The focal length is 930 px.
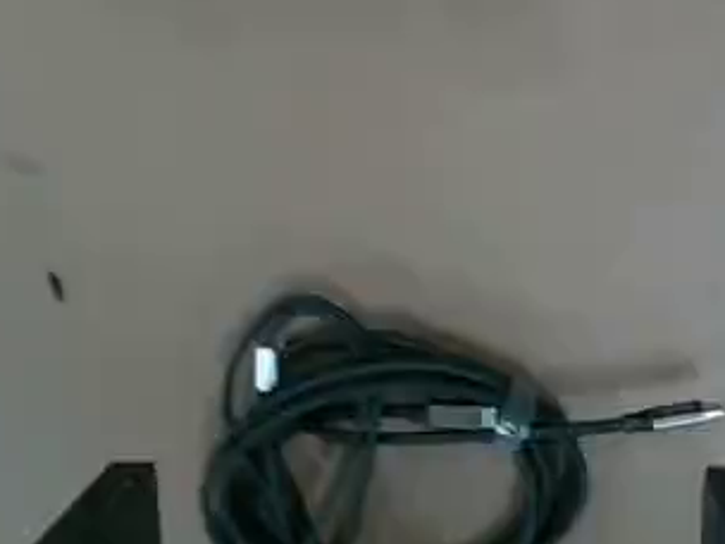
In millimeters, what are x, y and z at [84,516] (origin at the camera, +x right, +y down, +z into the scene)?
(-36, 32, 130)

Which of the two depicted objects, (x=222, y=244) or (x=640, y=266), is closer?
(x=640, y=266)

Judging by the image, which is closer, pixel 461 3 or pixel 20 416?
pixel 461 3

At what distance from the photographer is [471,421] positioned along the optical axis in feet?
1.239

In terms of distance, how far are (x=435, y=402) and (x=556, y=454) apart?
0.054 meters

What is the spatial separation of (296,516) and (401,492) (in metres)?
0.046

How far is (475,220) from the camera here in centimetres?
36.1

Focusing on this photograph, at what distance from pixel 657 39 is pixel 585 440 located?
0.163 meters

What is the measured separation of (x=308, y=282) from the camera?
1.257ft

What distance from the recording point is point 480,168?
35.4 centimetres

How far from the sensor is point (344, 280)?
38.0 centimetres

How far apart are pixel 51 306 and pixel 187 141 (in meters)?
0.095

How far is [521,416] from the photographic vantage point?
1.207 ft

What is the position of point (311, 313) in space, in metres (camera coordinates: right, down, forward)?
(-0.020, 0.016, 0.385)

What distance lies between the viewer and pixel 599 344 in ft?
1.193

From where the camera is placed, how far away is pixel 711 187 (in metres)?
0.336

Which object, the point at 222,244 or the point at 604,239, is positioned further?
the point at 222,244

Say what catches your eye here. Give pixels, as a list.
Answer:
- cables [399,466]
